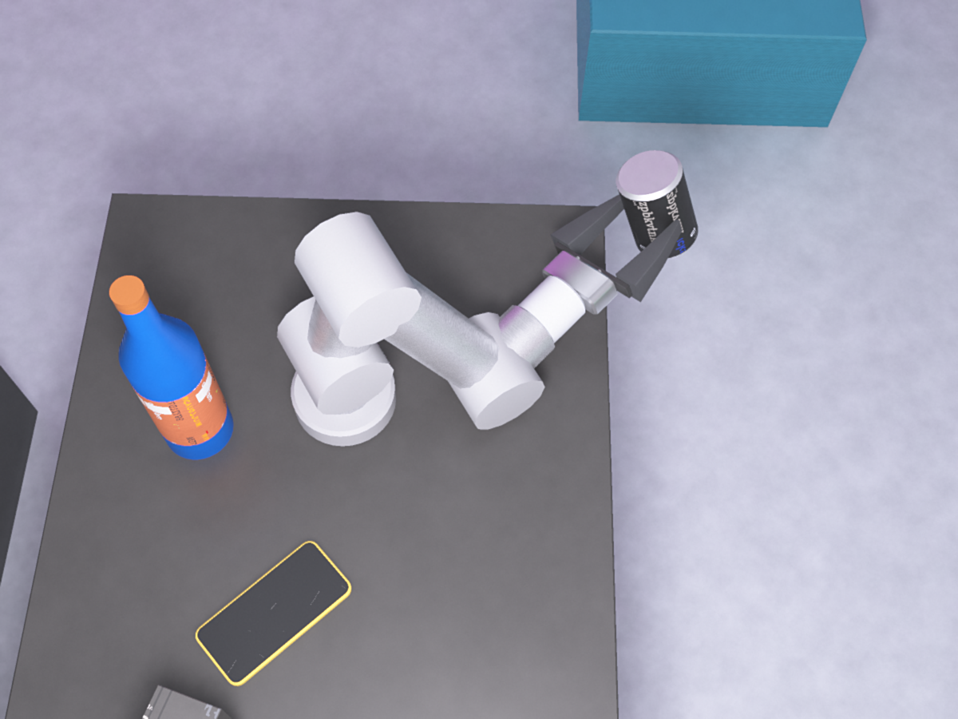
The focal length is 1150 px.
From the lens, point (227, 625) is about 116 cm away.
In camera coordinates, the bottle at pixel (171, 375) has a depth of 108 cm.
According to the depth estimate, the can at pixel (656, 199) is 124 cm from the camera.
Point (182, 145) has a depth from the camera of 230 cm.
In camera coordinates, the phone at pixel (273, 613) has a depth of 117 cm.
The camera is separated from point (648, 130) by 233 cm.
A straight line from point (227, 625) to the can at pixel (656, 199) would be 63 cm long.
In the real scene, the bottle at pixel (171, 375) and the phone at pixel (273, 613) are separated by 27 cm, point to point.
